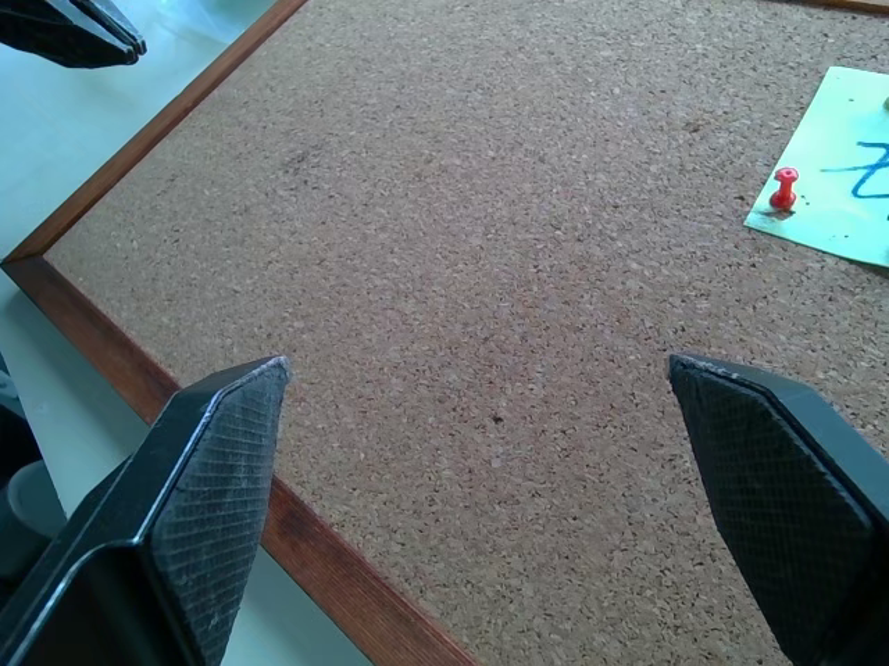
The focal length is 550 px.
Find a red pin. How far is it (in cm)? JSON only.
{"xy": [785, 188], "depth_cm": 16.9}
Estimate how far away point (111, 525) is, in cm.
5.7
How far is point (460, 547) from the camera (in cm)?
14.9
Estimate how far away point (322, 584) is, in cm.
15.6
